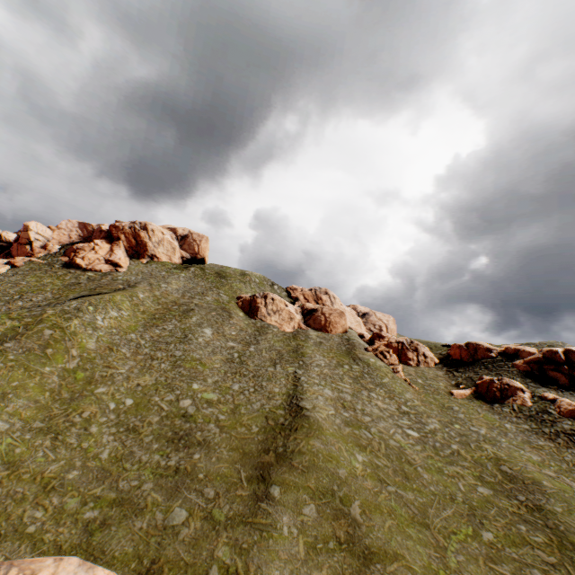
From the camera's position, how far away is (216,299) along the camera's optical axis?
64188mm

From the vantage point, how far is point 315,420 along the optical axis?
93.6 ft

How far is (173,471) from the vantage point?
2245cm

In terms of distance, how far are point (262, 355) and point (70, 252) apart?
2215 inches

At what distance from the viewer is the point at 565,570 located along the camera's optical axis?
17.5 metres

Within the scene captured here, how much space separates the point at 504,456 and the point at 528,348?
94.2 ft

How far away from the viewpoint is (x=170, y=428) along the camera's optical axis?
27297mm

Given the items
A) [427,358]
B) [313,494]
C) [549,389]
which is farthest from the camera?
[427,358]

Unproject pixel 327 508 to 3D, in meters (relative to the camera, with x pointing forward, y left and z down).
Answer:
(20.08, -2.79, 15.47)

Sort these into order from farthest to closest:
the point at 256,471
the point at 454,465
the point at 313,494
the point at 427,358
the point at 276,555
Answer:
the point at 427,358
the point at 454,465
the point at 256,471
the point at 313,494
the point at 276,555

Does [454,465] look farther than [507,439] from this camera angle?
No

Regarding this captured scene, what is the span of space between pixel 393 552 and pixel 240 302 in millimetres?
51951

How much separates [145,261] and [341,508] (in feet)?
233

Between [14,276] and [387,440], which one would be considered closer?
[387,440]

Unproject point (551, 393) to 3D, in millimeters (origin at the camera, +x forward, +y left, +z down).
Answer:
(39500, -36229, 14504)

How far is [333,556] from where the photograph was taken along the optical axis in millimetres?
17125

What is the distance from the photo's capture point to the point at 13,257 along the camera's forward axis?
2650 inches

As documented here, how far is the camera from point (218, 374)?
37562mm

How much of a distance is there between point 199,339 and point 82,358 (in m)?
15.5

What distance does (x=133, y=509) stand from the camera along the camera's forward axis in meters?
19.1

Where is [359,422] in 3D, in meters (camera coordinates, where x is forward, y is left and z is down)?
(30.92, -7.78, 14.54)

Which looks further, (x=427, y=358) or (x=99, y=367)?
(x=427, y=358)

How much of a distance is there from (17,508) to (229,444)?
14081 mm
